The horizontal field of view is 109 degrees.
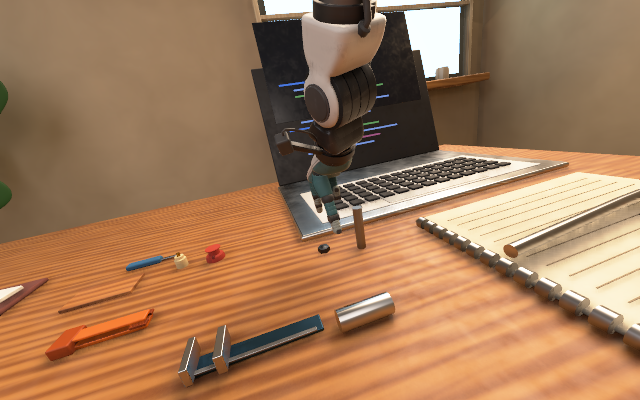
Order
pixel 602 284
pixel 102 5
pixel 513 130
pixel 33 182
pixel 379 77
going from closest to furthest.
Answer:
pixel 602 284
pixel 379 77
pixel 102 5
pixel 33 182
pixel 513 130

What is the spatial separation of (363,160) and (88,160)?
1879 mm

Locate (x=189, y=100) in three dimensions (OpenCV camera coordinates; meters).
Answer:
(-0.942, -0.718, 1.674)

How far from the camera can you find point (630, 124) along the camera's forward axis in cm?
143.9

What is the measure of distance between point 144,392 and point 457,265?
49.0 centimetres

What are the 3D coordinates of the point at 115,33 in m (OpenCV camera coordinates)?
(-1.298, -1.057, 1.472)

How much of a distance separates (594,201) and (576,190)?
76 millimetres

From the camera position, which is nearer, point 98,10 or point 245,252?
point 245,252

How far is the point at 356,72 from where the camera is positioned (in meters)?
0.26

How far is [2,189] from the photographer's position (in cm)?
110.3

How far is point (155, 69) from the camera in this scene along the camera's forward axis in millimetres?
1574

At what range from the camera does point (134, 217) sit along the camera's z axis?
1.07 meters

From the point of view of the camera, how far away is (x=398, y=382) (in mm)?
250

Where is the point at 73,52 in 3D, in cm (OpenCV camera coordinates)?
(-153.5, -91.8, 144.3)

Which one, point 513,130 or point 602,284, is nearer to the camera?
point 602,284

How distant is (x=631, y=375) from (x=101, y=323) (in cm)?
72.3

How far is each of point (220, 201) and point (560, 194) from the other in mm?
1182

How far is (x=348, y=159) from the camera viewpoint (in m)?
0.35

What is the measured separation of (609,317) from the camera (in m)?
0.25

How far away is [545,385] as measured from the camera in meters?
0.23

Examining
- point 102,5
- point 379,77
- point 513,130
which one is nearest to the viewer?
point 379,77

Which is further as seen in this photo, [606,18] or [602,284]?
[606,18]

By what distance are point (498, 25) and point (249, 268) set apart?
2.81m
